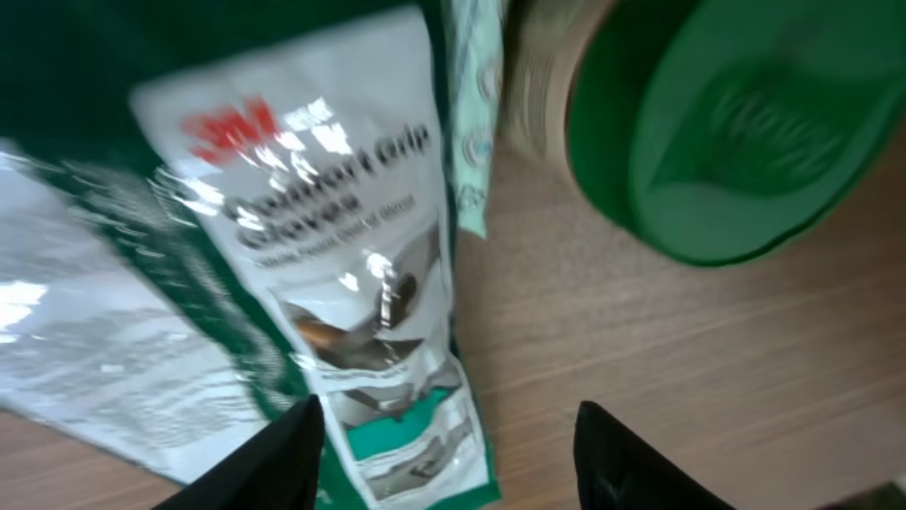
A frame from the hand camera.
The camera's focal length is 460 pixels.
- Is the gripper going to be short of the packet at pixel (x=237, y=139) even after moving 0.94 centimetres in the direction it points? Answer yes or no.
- yes
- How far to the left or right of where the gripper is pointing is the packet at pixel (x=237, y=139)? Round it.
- left by 4 centimetres
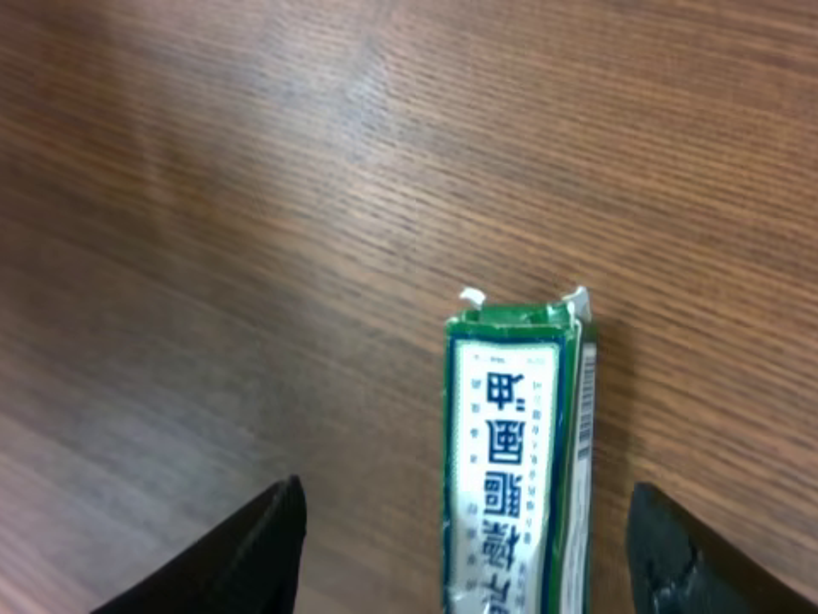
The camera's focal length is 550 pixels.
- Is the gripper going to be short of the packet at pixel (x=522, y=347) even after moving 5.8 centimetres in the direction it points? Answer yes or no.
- no
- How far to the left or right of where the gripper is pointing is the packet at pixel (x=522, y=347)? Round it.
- right by 1 centimetre
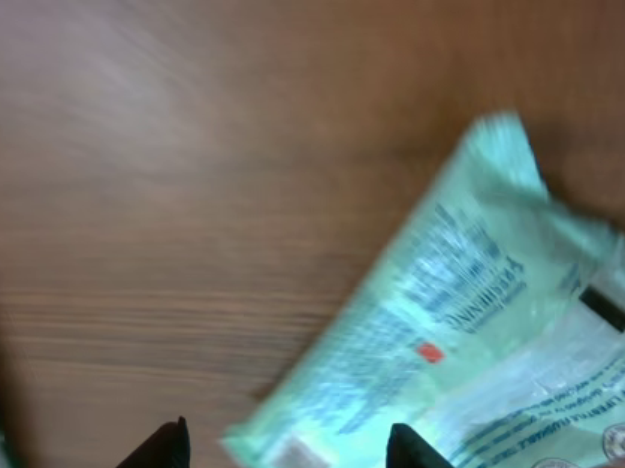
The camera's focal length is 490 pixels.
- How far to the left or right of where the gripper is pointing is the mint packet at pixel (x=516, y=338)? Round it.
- right by 5 centimetres
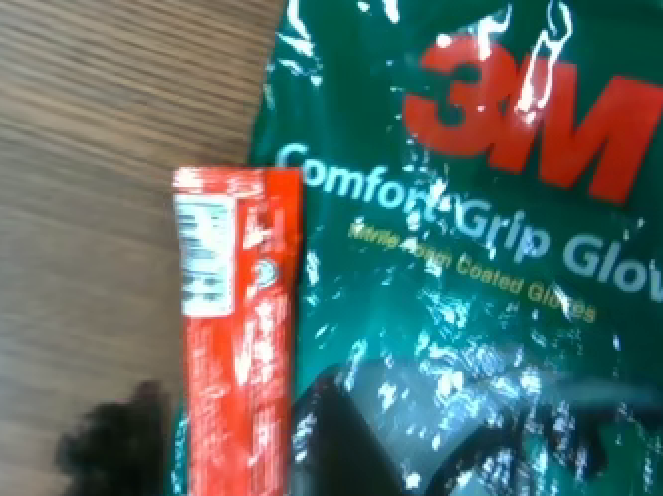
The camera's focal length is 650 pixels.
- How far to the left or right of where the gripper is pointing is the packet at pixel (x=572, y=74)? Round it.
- right by 8 centimetres
